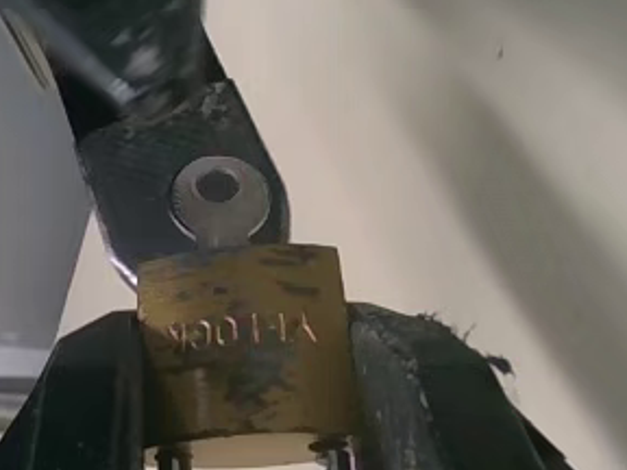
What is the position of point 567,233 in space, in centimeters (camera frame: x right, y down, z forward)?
(4.9, 0.0, 17.7)

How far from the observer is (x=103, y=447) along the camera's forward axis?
69mm

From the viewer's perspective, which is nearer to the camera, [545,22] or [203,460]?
[203,460]

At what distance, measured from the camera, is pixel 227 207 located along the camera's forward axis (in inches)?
4.48

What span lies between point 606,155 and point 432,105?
64 mm

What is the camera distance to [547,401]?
0.175 m

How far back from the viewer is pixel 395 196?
0.778 feet

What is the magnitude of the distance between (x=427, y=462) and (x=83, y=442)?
28 millimetres

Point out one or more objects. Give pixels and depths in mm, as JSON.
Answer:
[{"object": "key", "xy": [216, 192], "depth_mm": 115}, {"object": "brass padlock", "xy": [240, 353], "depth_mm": 92}]

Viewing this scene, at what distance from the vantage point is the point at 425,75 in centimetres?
23.1

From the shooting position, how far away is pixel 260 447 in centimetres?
9.5

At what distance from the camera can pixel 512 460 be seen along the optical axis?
2.74 inches

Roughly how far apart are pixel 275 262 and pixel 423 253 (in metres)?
0.129

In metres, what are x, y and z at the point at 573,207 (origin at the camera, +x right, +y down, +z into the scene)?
(0.050, -0.005, 0.176)

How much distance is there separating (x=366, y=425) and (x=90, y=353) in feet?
0.095

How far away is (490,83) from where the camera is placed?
206mm

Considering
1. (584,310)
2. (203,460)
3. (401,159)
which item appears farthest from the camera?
(401,159)

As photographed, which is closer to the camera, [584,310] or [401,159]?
[584,310]
